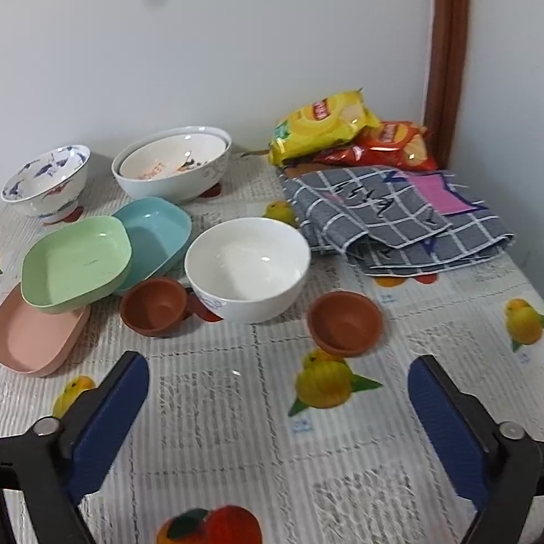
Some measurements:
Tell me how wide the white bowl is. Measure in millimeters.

around 122 mm

